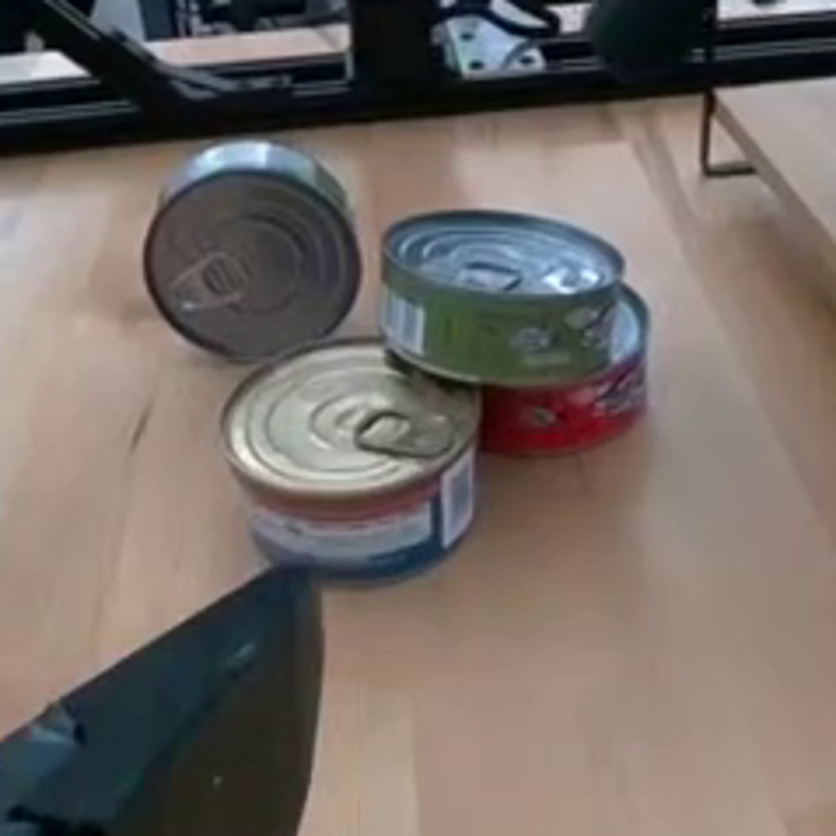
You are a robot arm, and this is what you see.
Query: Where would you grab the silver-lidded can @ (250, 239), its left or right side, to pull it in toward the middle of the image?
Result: right
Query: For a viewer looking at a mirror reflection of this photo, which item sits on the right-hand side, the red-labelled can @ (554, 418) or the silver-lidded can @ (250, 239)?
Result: the silver-lidded can
